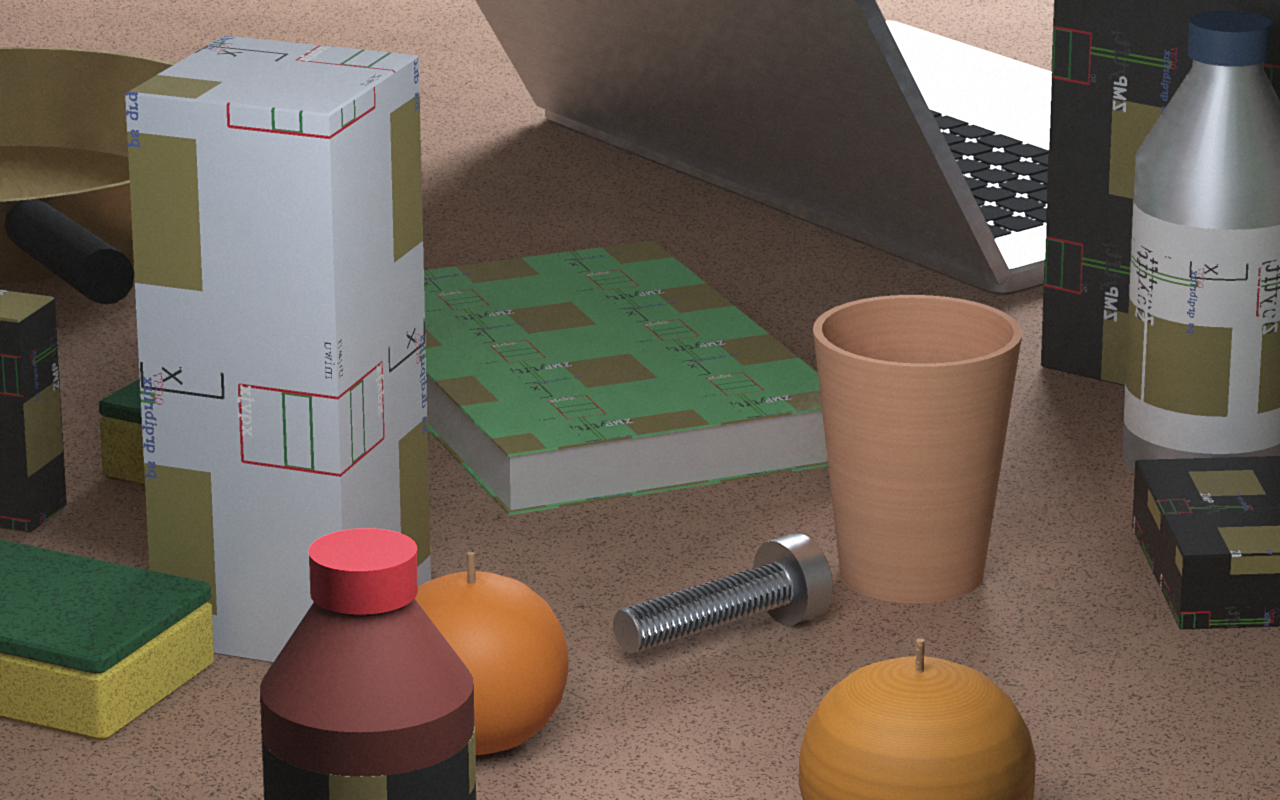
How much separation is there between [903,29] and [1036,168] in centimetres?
24.2

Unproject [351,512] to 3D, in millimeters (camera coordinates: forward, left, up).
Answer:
(1335, 97, -38)

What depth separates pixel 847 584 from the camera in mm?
1418

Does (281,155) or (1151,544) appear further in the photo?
(1151,544)

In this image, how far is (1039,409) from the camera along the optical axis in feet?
5.183

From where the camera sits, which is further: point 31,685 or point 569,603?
point 569,603

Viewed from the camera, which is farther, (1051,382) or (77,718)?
(1051,382)

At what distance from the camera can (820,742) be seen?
1191mm

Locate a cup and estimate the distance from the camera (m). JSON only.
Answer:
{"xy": [915, 439], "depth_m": 1.374}

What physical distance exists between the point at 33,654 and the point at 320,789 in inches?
9.05

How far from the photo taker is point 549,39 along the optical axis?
1.869m

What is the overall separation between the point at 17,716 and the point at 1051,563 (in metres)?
0.377

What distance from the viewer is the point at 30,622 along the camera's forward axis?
1.316m

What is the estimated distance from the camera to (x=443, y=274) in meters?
1.659

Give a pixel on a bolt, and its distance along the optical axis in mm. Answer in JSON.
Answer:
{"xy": [770, 587], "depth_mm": 1372}

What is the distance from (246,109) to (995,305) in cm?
49.5

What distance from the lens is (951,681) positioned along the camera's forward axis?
1.191 meters

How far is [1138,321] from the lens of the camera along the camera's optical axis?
1498mm

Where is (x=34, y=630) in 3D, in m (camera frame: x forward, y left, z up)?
(1.310, 0.199, -0.076)
